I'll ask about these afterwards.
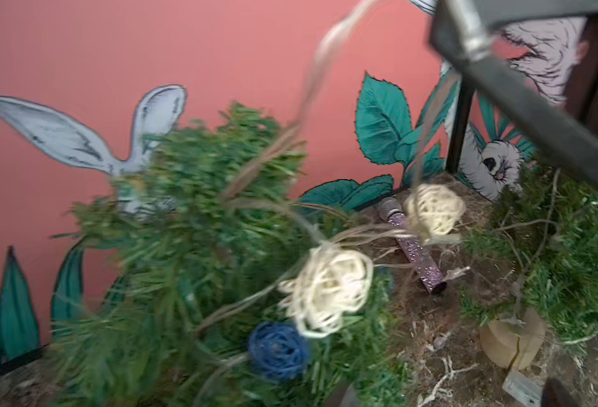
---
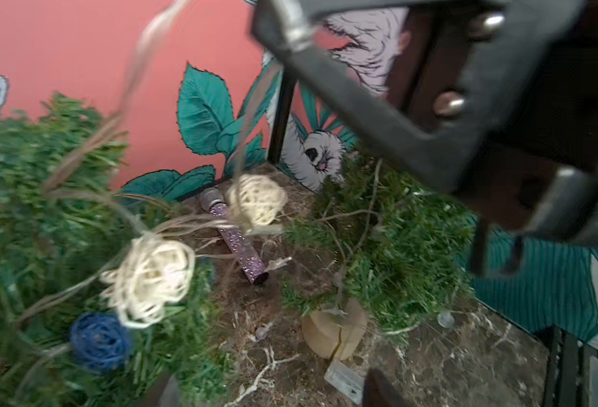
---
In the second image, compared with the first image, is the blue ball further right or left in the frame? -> left
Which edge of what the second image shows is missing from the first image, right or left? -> right
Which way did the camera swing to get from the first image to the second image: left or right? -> right
